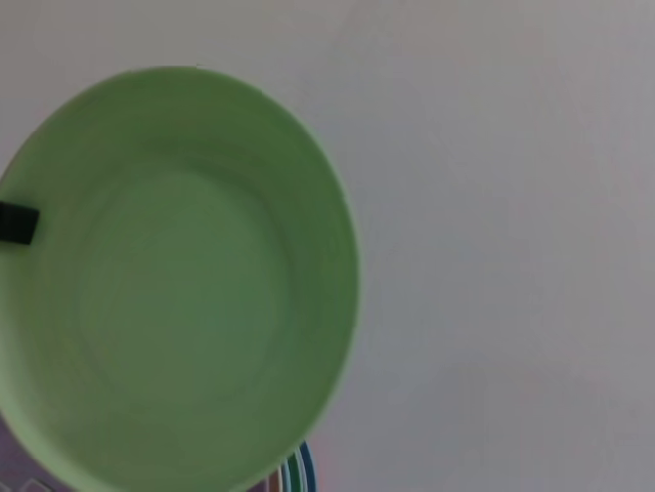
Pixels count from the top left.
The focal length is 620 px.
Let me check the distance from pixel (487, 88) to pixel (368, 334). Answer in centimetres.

26.2 cm.

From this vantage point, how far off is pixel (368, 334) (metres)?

0.536 m.

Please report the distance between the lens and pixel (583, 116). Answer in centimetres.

57.2 cm.

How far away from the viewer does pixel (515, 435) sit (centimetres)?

49.5 cm.

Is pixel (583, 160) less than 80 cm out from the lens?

Yep.

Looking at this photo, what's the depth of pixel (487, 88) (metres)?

0.596 m.

